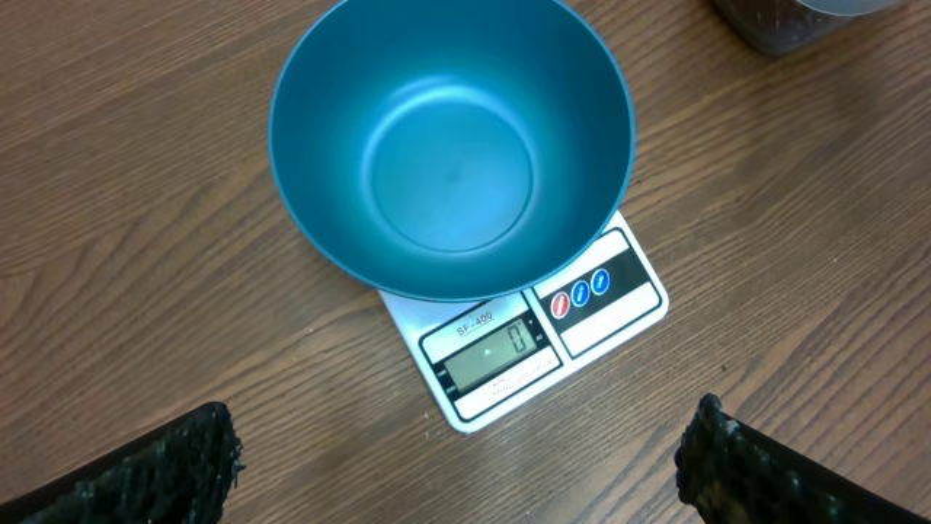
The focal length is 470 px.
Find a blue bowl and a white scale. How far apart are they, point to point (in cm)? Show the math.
Blue bowl: at (451, 118), depth ~ 29.2 cm
White scale: at (496, 348), depth ~ 27.5 cm
Offset in the image plane ~ 14.1 cm
Depth offset = 29.2 - 27.5 = 1.7 cm
Total distance = sqrt(offset in the image plane**2 + depth offset**2) = sqrt(14.1**2 + 1.7**2) = 14.2 cm
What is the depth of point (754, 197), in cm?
32.2
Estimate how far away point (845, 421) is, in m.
0.289
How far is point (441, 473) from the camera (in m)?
0.275
